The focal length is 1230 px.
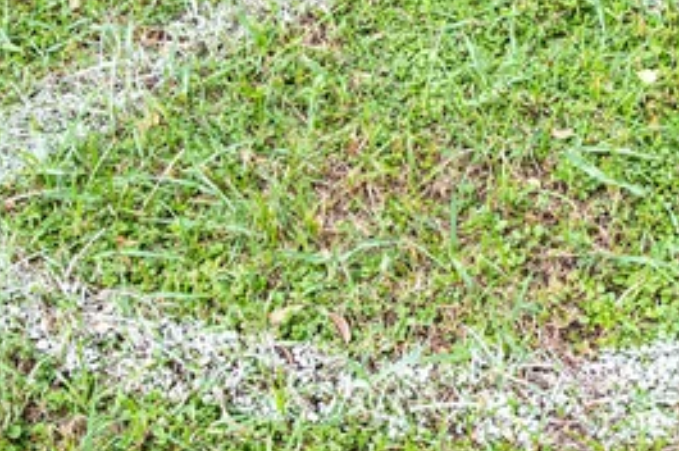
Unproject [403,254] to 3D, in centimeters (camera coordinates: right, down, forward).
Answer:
(13, 6, 256)

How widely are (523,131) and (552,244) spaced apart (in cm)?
30

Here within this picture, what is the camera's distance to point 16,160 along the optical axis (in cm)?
281

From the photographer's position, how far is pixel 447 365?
2.41 m

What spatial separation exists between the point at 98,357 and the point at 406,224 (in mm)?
671

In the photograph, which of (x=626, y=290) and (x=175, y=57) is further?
(x=175, y=57)

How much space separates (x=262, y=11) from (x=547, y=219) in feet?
2.97

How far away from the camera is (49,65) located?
2971 millimetres

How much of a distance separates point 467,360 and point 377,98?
700 millimetres

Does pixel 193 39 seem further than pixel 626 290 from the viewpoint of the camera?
Yes

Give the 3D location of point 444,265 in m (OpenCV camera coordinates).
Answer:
(0.22, 0.08, 2.53)

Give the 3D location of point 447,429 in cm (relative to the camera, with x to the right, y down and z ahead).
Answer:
(20, 39, 233)

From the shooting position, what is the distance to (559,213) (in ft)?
8.47

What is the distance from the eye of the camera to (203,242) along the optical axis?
263 cm

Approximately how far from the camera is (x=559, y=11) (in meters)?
2.91

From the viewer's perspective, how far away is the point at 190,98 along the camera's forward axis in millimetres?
2855

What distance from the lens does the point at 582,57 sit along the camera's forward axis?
9.20 ft

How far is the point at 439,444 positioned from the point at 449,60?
0.96m

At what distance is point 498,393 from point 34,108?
4.18 feet

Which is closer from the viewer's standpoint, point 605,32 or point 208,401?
point 208,401

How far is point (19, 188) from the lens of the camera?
276 cm
